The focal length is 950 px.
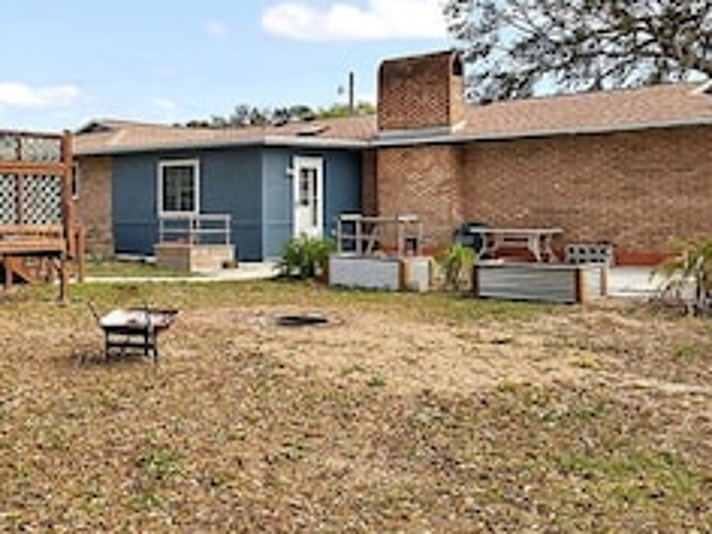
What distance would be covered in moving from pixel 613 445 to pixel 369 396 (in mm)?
1699

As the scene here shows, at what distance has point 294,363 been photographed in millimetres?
7970

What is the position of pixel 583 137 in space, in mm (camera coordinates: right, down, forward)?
(3785, -2257, 17282)

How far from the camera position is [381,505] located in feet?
15.0

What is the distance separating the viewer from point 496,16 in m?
29.1

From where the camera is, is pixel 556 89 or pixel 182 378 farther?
pixel 556 89

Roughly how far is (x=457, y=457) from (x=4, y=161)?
7.75 meters

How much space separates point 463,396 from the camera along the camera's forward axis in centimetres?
698

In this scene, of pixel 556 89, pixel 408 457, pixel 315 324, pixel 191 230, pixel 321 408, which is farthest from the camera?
pixel 556 89

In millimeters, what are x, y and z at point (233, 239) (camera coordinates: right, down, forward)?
(-2381, -520, 17948)

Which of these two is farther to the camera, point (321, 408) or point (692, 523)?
point (321, 408)

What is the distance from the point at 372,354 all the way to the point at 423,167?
1059 cm

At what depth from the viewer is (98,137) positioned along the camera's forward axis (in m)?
21.0

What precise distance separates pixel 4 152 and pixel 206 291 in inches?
140

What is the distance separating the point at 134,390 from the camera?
6.68 metres

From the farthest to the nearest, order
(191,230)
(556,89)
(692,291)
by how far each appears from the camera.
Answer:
1. (556,89)
2. (191,230)
3. (692,291)

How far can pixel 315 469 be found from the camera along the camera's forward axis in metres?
5.09

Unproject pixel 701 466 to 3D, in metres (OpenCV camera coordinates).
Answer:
(1.78, 1.05, 5.50)

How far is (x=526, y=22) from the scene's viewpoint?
28.8 meters

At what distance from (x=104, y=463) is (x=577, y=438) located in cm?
278

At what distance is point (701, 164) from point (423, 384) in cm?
1057

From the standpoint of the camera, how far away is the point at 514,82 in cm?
2949

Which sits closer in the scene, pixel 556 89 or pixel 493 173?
pixel 493 173
